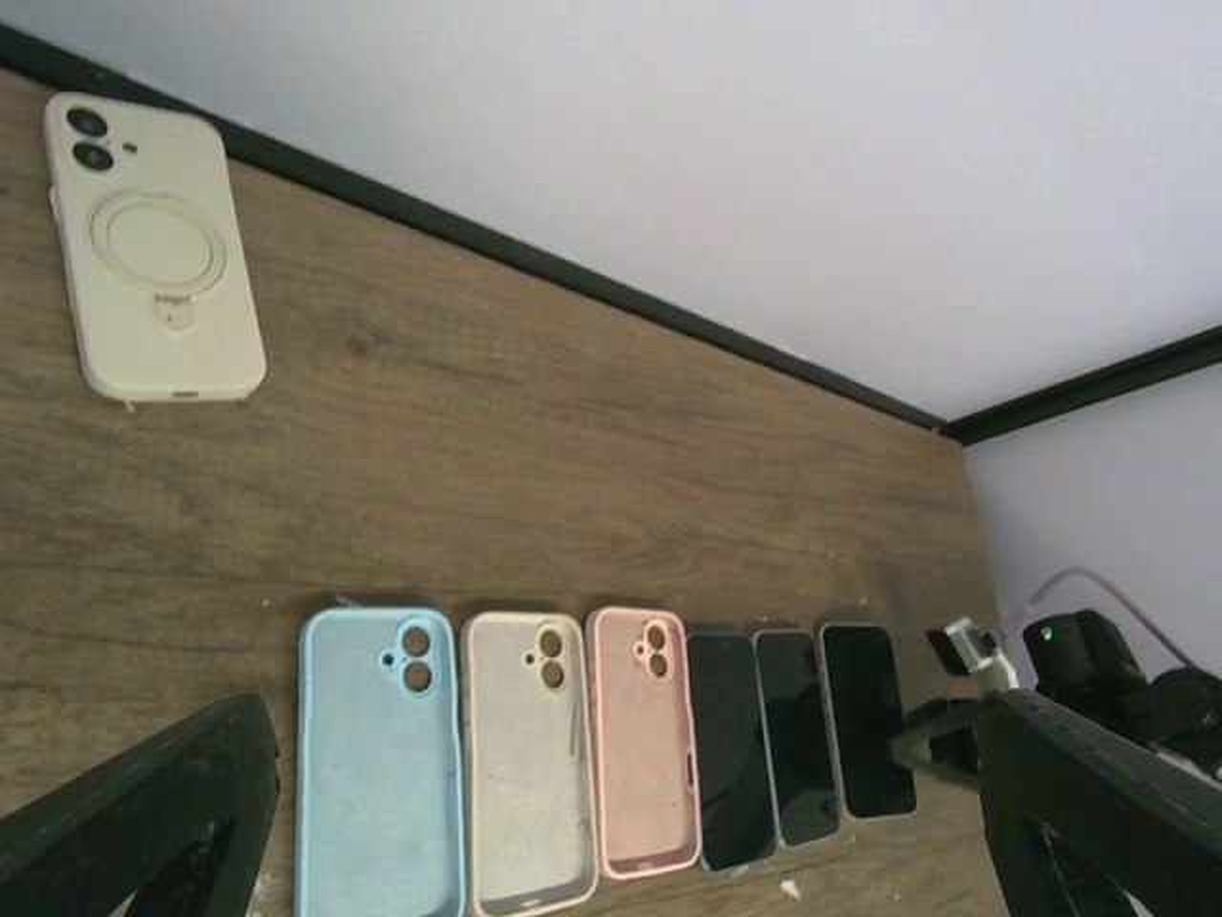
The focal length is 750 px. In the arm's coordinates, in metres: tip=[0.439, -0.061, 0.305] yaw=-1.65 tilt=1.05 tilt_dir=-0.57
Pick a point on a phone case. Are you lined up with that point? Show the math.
Phone case: at (524, 660)
Where the gripper would land, going straight down: (171, 790)
Gap right in the image ≈ 0.165 m
Gap up in the image ≈ 0.071 m
Image right, in the arm's axes = (cos(yaw), sin(yaw)) = (cos(-1.65), sin(-1.65)) = (-0.079, -0.997)
Image up, in the arm's axes = (-sin(yaw), cos(yaw)) = (0.997, -0.079)
Move = gap right × image right + gap up × image up = 0.165 × (-0.079, -0.997) + 0.071 × (0.997, -0.079) = (0.058, -0.170) m
New position = tip + move = (0.439, -0.061) + (0.058, -0.170) = (0.497, -0.231) m
Distance to move = √(0.058² + (-0.170)²) = 0.180 m
Lined up (within 0.02 m)? 0.180 ≥ 0.02, so no
